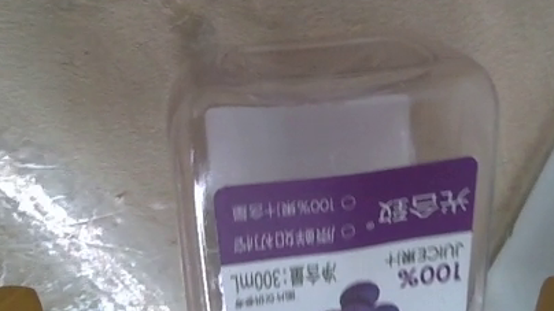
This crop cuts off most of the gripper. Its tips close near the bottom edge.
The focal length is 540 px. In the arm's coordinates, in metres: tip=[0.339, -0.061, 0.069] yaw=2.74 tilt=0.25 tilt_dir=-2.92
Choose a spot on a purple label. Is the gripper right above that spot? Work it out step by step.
Purple label: pixel (299, 217)
Going straight down, the gripper lands at: (271, 265)
Offset right in the image ~ 0.005 m
Offset up in the image ~ 0.011 m
Image right, in the arm's axes = (cos(yaw), sin(yaw)) = (cos(2.74), sin(2.74)) = (-0.920, 0.391)
Image up, in the arm's axes = (-sin(yaw), cos(yaw)) = (-0.391, -0.920)
Move = offset right * image right + offset up * image up = 0.005 * (-0.920, 0.391) + 0.011 * (-0.391, -0.920) = (-0.009, -0.008) m
New position = tip + move = (0.339, -0.061) + (-0.009, -0.008) = (0.330, -0.069) m
Distance to move = sqrt((-0.009)**2 + (-0.008)**2) = 0.012 m
Lined up (within 0.02 m)? 0.012 < 0.02, so yes
